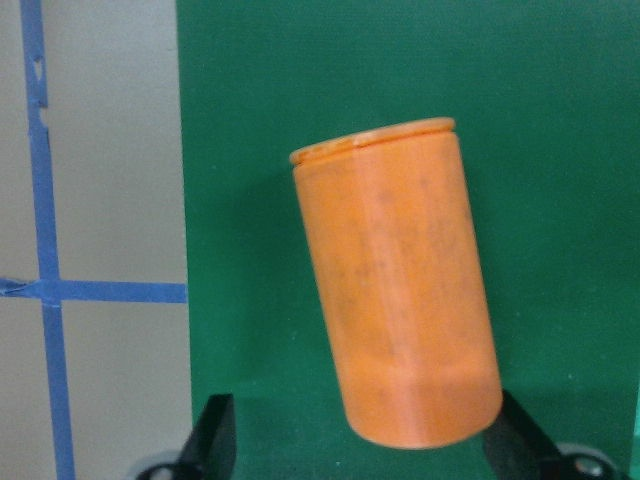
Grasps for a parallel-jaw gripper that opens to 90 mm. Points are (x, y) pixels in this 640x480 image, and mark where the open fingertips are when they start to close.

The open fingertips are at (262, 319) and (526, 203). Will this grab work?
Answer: Yes

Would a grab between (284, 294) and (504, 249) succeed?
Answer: Yes

